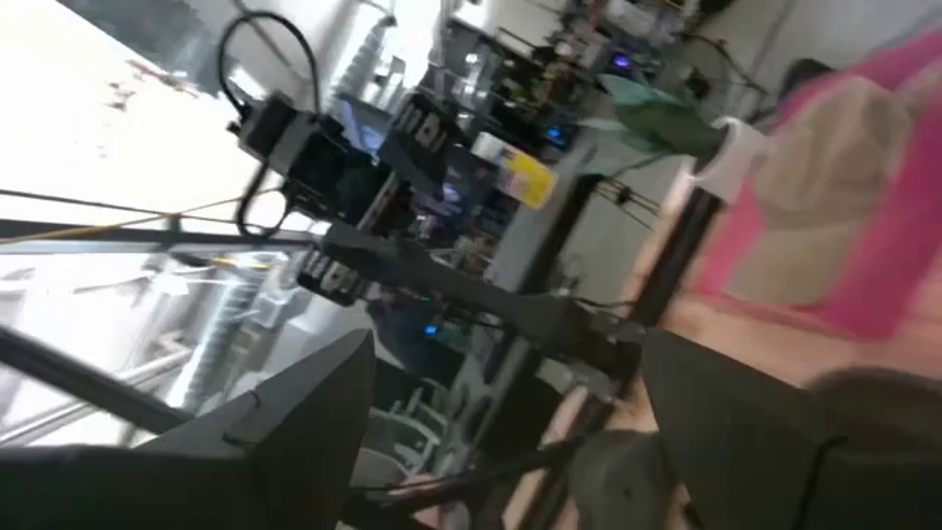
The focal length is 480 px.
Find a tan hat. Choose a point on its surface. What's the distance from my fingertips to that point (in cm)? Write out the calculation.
Where the fingertips would meet: pixel (513, 349), depth ~ 10.9 cm
Tan hat: pixel (829, 167), depth ~ 39.3 cm
Ahead = object depth - fingertip depth = 39.3 - 10.9 = 28.4 cm
Right of the fingertips ~ 29.1 cm
Down from the fingertips ~ -10.2 cm
Distance = sqrt(ahead**2 + right**2 + down**2) = sqrt(28.4**2 + 29.1**2 + (-10.2)**2) = 41.9 cm
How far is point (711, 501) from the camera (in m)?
0.082
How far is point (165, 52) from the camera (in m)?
2.422
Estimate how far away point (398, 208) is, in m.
0.421
